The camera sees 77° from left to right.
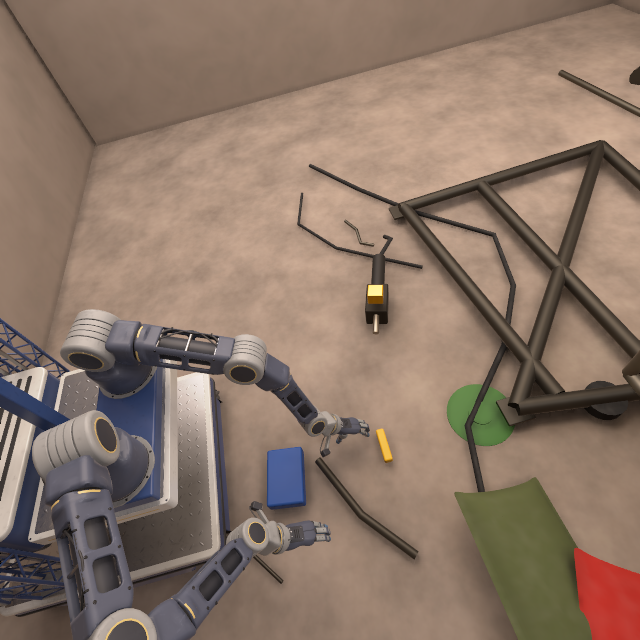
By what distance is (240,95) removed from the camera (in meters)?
2.997

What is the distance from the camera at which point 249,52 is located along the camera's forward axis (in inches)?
110.19

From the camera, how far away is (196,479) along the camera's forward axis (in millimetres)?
1205

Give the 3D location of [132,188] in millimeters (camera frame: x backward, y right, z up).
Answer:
(-2595, -1214, 851)

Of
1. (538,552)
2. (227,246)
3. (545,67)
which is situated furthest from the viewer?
(545,67)

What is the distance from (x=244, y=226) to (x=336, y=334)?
0.907m

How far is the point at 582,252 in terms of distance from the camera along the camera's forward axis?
1.708 metres

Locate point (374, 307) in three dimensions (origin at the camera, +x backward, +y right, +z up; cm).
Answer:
(-159.7, 21.7, 5.0)

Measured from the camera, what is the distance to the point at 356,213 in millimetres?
2094

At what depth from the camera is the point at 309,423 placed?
115.7cm

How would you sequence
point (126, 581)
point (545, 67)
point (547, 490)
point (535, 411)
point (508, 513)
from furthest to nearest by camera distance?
point (545, 67) → point (535, 411) → point (547, 490) → point (508, 513) → point (126, 581)

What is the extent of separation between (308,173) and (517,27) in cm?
220.1

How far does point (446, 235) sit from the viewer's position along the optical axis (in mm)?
1896

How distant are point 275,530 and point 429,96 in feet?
9.149

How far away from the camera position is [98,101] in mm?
2820

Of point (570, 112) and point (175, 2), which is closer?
point (570, 112)

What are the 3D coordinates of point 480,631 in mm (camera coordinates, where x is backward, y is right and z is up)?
(-1034, 414, -803)

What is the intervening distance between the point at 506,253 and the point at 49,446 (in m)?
1.760

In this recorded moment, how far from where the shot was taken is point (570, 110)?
2338 mm

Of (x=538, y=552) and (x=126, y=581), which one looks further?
(x=538, y=552)

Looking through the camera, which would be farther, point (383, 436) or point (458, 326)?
point (458, 326)

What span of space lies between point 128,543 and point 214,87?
2940 mm

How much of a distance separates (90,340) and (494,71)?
3.072 m
